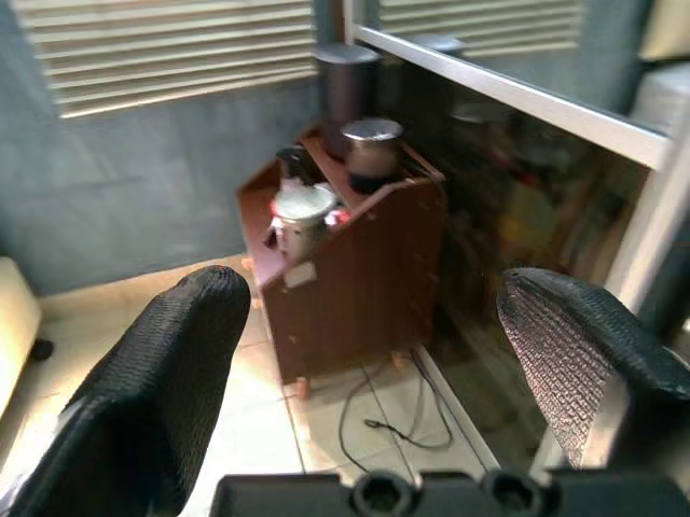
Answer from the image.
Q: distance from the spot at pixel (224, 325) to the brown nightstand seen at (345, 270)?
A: 28.8in.
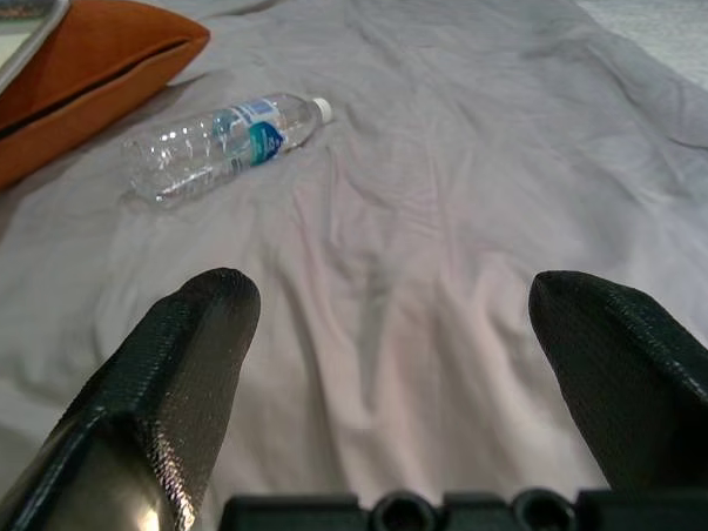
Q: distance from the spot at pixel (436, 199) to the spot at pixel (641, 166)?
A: 6.6in.
